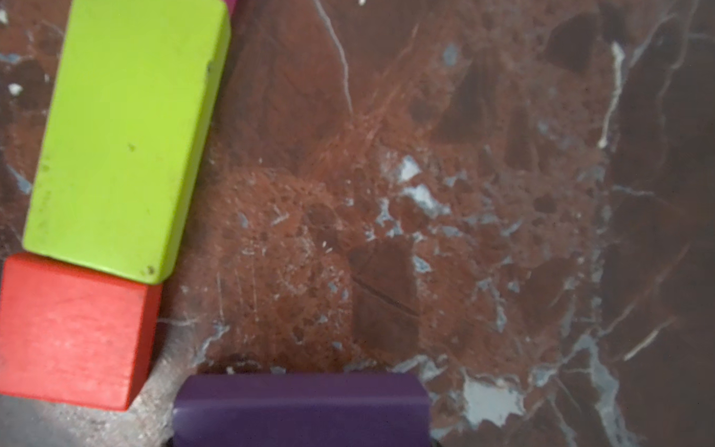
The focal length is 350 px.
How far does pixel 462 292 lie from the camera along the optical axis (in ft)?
0.36

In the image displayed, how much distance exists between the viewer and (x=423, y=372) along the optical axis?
0.11m

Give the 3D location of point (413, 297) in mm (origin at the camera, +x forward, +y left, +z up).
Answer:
(105, -15, -20)

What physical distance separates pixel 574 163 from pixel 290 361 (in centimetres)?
9.8

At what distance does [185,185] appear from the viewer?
76 millimetres

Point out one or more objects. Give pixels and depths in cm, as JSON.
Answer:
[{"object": "purple block", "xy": [297, 412], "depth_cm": 7.8}]

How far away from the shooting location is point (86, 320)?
0.225ft

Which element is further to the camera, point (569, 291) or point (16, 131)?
point (569, 291)

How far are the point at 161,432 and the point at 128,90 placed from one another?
0.271 ft

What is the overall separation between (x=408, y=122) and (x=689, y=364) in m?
0.12

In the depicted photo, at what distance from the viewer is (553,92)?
0.370ft

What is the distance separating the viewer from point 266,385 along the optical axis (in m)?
0.08

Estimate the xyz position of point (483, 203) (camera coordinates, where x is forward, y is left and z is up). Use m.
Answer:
(0.109, -0.035, 0.005)

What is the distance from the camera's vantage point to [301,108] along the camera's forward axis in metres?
0.09

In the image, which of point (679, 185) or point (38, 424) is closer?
point (38, 424)

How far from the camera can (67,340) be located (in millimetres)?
68

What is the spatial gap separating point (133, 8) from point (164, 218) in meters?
0.04

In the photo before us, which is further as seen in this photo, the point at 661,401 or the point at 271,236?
the point at 661,401
